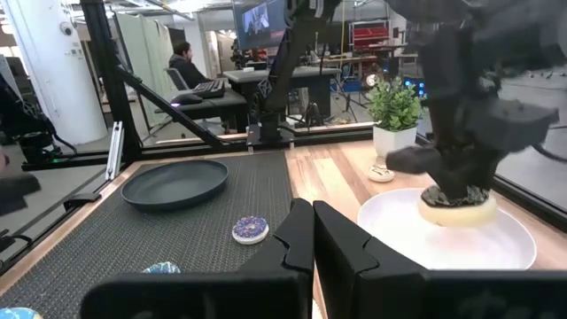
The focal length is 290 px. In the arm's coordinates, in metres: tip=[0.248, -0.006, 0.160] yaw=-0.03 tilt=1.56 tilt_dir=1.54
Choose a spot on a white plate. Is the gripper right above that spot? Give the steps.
White plate: at (494, 246)
Spot straight below the gripper: below the image
Gap right in the image ≈ 0.230 m
Gap up in the image ≈ 0.181 m
Image right, in the arm's axes = (cos(yaw), sin(yaw)) = (cos(-0.03), sin(-0.03)) = (1.000, -0.030)
Image up, in the arm's axes = (-sin(yaw), cos(yaw)) = (0.030, 1.000)
Move = gap right · image right + gap up · image up = 0.230 · (1.000, -0.030) + 0.181 · (0.030, 1.000) = (0.235, 0.174) m
Goal = tip + move = (0.248, -0.006) + (0.235, 0.174) = (0.483, 0.168) m
Length of the move = √(0.235² + 0.174²) = 0.292 m
Lined up (within 0.02 m)? 0.292 ≥ 0.02, so no
